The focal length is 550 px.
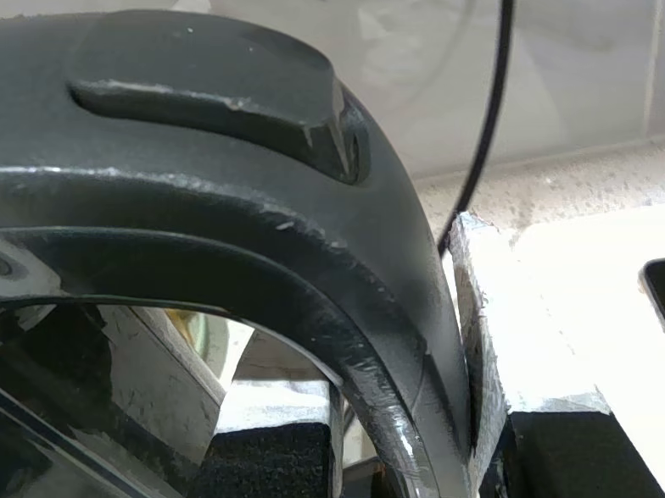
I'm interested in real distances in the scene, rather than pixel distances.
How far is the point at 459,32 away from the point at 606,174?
5.68 inches

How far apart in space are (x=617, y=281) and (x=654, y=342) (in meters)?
0.048

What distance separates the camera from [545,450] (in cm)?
7.0

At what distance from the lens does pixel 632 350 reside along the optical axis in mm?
289

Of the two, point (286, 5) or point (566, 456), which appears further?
point (286, 5)

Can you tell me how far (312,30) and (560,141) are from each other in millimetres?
175

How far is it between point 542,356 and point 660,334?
0.255m

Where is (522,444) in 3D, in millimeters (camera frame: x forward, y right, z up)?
(71, 25, -26)

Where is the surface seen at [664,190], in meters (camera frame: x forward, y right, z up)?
(0.355, 0.217, 0.039)

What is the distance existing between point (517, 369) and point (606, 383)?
233 millimetres

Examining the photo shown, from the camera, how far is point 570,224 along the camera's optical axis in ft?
1.213

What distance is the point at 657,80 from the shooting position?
0.328 m

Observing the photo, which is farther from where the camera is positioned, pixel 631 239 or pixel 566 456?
pixel 631 239

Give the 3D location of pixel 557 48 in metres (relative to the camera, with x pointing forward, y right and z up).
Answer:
(0.320, 0.131, 0.117)

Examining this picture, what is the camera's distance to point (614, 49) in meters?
0.320

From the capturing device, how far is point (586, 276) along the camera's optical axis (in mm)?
336

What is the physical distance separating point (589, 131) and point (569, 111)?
23 mm

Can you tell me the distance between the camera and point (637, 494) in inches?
2.55

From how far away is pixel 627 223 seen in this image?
35.7cm

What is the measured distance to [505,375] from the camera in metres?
0.080

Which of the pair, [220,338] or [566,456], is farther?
[220,338]
